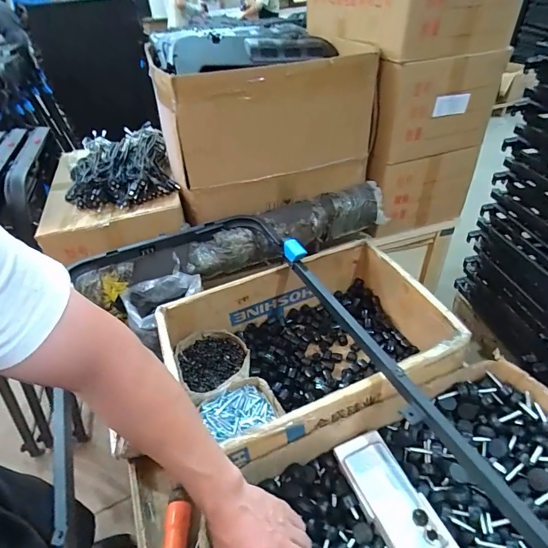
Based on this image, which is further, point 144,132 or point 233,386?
point 144,132

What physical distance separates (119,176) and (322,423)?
2.664 feet

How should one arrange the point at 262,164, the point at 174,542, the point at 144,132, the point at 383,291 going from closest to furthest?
the point at 174,542 → the point at 383,291 → the point at 262,164 → the point at 144,132

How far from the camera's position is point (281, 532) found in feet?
1.532

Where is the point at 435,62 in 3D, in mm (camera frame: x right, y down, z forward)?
(396, -517, 908)

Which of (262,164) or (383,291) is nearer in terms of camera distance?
(383,291)

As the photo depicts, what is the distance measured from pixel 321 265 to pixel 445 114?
22.07 inches

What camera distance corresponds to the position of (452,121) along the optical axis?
1039 mm

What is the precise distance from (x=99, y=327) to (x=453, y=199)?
1.176 meters

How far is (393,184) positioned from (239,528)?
3.205 feet

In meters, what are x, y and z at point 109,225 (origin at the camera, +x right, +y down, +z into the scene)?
(-0.404, -0.119, 0.910)

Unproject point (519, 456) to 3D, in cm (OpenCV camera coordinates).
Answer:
(39.8, 29.6, 60.1)

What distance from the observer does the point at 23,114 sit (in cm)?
228.2

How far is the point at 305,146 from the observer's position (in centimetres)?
100.2

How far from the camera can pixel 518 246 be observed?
1.473 meters

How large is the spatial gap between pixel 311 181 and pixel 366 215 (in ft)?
0.620

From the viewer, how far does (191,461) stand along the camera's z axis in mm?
435

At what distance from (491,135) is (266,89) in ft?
3.004

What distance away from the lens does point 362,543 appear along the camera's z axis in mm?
538

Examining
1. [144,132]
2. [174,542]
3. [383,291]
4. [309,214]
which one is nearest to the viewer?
[174,542]

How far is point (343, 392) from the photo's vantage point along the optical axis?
601 millimetres

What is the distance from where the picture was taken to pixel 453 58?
91.3 centimetres

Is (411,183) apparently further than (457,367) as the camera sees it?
Yes
